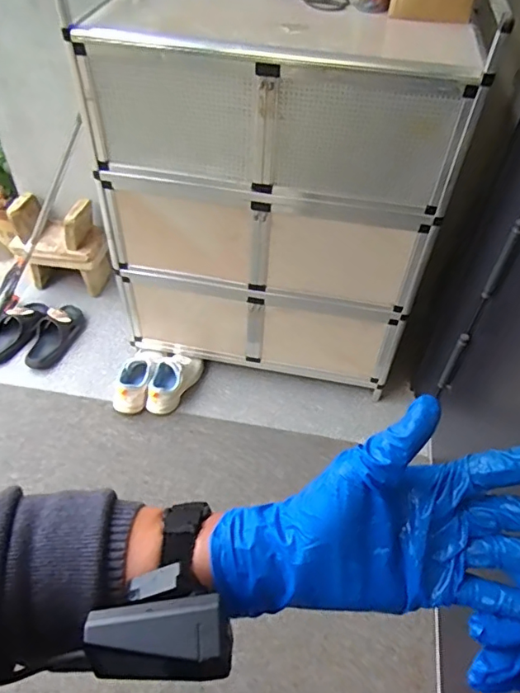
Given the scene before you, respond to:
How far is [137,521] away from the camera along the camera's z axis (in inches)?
11.82

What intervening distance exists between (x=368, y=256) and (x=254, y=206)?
0.997ft

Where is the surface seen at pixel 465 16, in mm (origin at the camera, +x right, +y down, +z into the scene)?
(438, -706, 1109)

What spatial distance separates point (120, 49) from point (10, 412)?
1.04 metres

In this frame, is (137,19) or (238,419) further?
(238,419)

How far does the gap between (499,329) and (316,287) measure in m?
0.46

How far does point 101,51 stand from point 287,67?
1.220 feet

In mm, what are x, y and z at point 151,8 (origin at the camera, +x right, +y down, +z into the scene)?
(-253, -789, 1212)

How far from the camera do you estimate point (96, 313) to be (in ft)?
6.28

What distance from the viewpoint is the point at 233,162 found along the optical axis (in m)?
1.15

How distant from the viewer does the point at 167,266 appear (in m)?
1.43

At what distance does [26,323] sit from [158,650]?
1.68 m

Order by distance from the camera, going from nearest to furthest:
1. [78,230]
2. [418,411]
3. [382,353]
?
1. [418,411]
2. [382,353]
3. [78,230]

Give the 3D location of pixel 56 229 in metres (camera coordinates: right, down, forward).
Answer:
(-0.680, -0.391, 1.737)

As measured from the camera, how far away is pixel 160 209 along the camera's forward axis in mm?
1295

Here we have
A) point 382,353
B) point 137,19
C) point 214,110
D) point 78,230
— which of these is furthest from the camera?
point 78,230

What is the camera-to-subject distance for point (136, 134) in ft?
3.80

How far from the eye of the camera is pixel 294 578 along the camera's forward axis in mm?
284

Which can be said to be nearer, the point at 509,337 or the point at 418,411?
the point at 418,411

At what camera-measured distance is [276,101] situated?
1022 millimetres

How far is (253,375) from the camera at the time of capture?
5.555ft

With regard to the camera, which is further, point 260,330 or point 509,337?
point 260,330

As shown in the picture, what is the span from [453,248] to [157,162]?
2.983 feet
